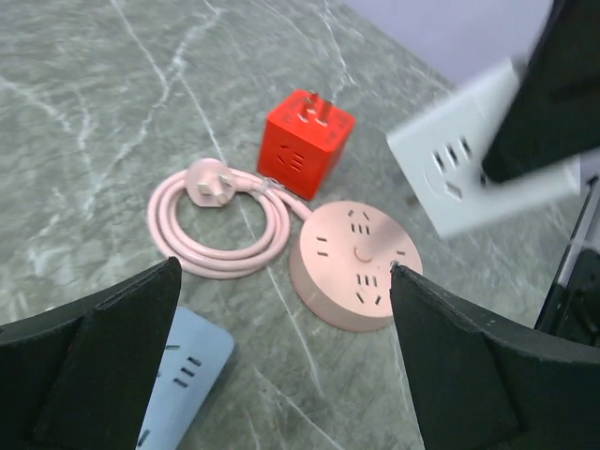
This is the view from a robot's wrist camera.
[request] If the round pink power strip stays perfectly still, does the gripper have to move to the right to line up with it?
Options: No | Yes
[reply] Yes
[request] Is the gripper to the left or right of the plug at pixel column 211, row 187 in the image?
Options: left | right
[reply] right
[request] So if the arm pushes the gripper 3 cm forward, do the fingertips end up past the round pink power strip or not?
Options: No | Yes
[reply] No
